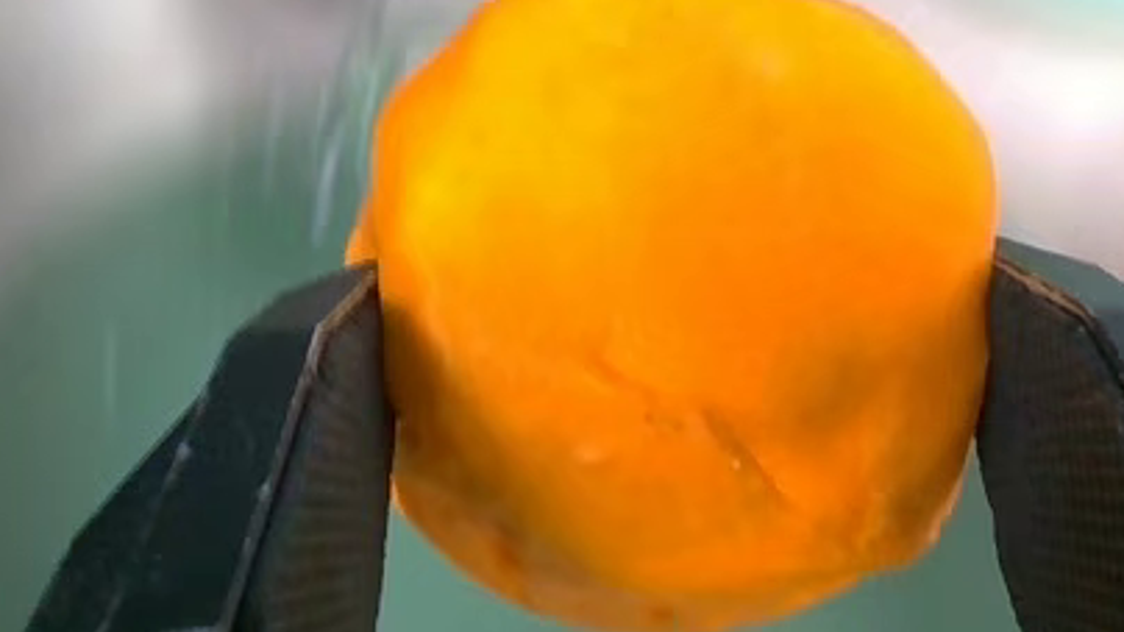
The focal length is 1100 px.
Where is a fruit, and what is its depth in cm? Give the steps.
Position in the image: (680, 221)
Endpoints: (382, 289), (986, 289)
Span in the image = 986 - 382 = 604 px
Physical span ~ 4.9 cm
Depth = focal length * physical span / span in the image = 1100 * 4.9 / 604 = 8.9 cm
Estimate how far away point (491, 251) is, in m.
0.086
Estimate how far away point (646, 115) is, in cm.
8.5
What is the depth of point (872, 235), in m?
0.085
